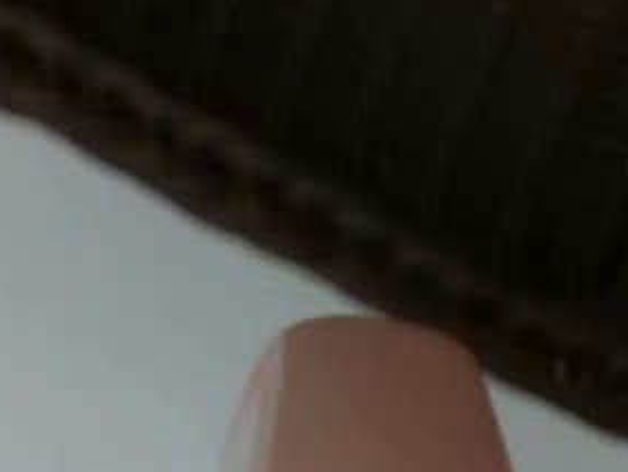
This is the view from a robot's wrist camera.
Q1. What's the distance to the spot at (x=484, y=76) from the camera position in mm? Format: JSON
A1. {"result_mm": 328}

Q2. What's the distance to the spot at (x=328, y=119) from the camera position in mm? Format: JSON
A2. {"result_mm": 328}

Q3. What's the distance to the spot at (x=381, y=16) from the camera position in mm? Format: JSON
A3. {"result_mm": 330}

Q4. What's the distance to the spot at (x=67, y=119) from the camera position in mm? Format: JSON
A4. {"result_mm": 223}

